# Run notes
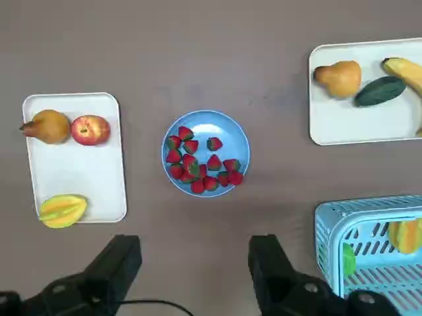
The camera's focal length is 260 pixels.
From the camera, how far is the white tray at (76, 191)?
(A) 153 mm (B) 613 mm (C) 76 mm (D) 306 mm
(B) 613 mm
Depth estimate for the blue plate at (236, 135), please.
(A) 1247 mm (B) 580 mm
(B) 580 mm
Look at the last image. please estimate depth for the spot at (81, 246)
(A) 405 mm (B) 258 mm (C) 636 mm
(C) 636 mm
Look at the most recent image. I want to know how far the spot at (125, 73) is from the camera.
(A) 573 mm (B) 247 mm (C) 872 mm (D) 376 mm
(A) 573 mm
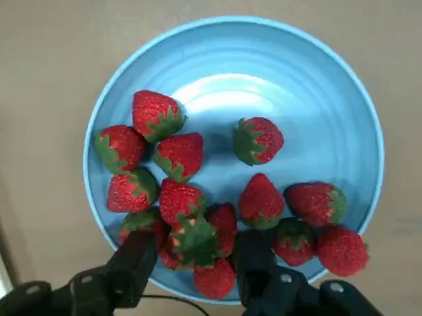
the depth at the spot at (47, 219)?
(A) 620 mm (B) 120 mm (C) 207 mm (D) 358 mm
(C) 207 mm
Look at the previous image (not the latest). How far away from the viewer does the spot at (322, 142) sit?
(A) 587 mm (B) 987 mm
(A) 587 mm
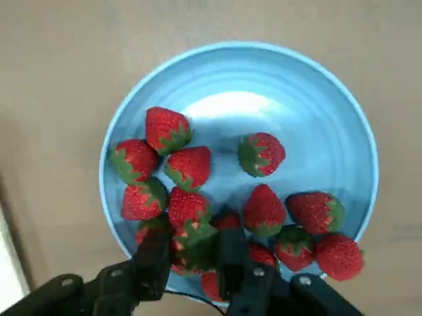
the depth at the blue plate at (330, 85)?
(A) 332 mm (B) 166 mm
(B) 166 mm
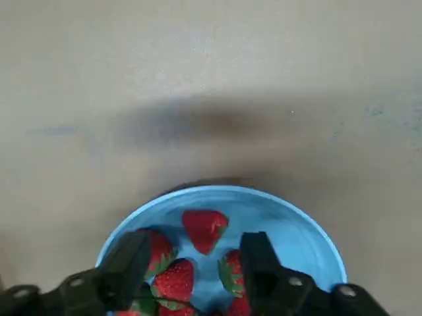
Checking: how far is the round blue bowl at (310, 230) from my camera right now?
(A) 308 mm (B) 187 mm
(B) 187 mm
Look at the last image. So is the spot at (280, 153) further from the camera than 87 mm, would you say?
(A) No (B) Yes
(B) Yes
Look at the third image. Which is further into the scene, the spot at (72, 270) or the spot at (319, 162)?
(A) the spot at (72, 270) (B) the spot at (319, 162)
(A) the spot at (72, 270)
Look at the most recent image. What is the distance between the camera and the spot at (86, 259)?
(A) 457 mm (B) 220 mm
(B) 220 mm
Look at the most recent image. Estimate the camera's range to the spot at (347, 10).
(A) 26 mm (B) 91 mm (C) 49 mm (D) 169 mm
(D) 169 mm
